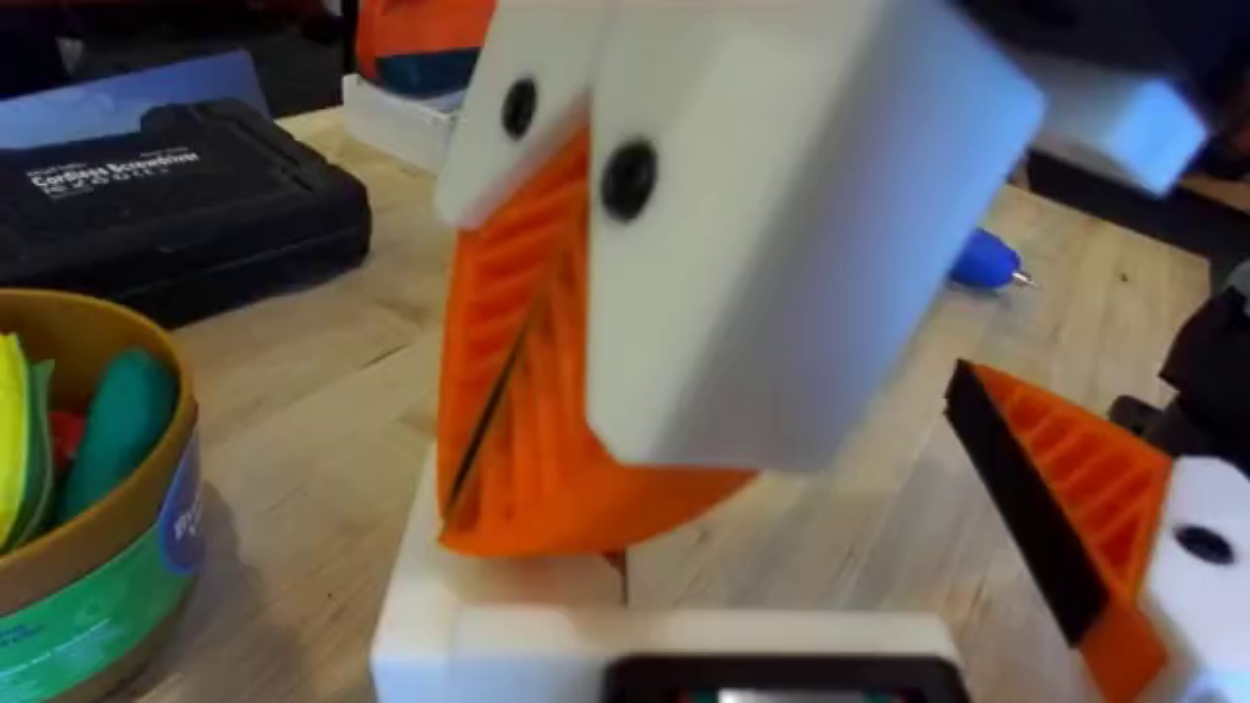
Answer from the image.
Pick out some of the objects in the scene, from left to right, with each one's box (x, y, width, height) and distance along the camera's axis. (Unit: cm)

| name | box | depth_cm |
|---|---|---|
| brown round bowl | [0, 289, 197, 412] | 27.0 |
| black screwdriver case | [0, 100, 371, 226] | 39.4 |
| green toy vegetable | [57, 348, 121, 175] | 24.0 |
| white plastic block | [342, 74, 121, 98] | 59.3 |
| white plastic block | [371, 451, 588, 252] | 10.3 |
| blue pen | [949, 228, 88, 61] | 59.4 |

